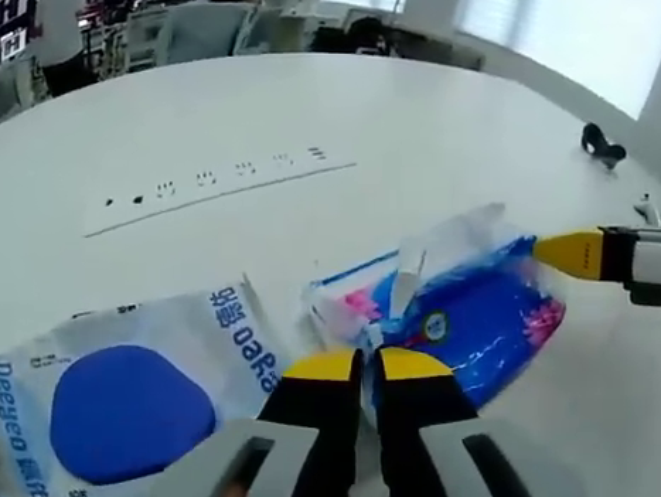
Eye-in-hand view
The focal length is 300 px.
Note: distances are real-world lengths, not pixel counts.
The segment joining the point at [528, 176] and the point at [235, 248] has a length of 42.1cm.
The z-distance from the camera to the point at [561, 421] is 13.7cm.
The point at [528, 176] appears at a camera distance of 37.8cm.
